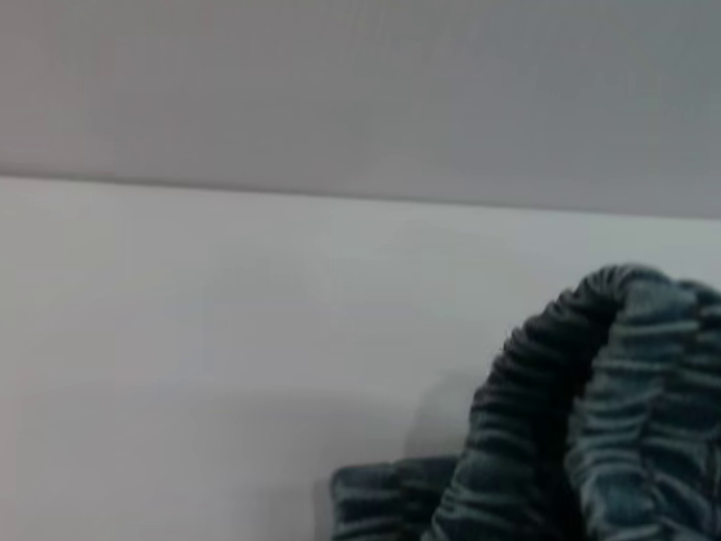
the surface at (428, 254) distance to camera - 32.7 centimeters
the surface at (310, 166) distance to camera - 34.0 centimeters
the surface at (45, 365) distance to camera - 26.7 centimeters
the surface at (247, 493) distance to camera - 25.2 centimeters
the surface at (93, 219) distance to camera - 30.9 centimeters
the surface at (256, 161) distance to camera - 33.5 centimeters
